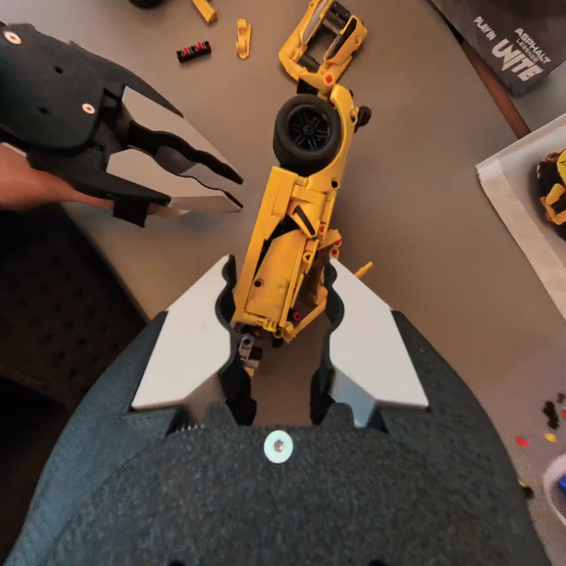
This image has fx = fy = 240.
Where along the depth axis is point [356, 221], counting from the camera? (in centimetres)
28.2 centimetres
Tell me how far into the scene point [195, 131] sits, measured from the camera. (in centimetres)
19.5 centimetres
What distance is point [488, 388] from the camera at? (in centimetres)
28.9 centimetres
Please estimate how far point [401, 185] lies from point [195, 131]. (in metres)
0.234 metres
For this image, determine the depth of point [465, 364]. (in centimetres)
28.7 centimetres
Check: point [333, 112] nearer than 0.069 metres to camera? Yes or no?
No
